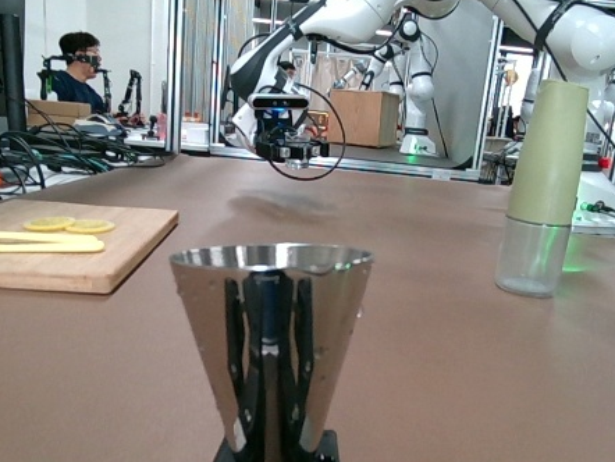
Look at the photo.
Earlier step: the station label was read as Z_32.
I need to know: is pixel [171, 48] over 40 in from the camera?
Answer:
yes
If I'm looking through this camera, how far away is pixel [598, 57] in inches? Reply in plain English.
Answer:
Pixel [598, 57] sits 37.0 in from the camera.
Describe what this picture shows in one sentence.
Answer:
A shiny metal cup is held up close to the camera over a brown table, with a cutting board with lemon slices on the left, a green and clear container on the right, and robot arms in the background.
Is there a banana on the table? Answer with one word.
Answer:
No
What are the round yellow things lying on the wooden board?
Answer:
They look like slices of lemon.
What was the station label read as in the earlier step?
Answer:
Z_32
How far off is the cup at pixel [270, 329] from whoever took this picture in inches? Reply in plain English.
Answer:
The image puts the cup at pixel [270, 329] at a depth of 4.1 in.
At what distance from the camera does pixel [304, 219] appear in inches? Reply in plain English.
Answer:
The camera sees pixel [304, 219] at a depth of 36.9 in.
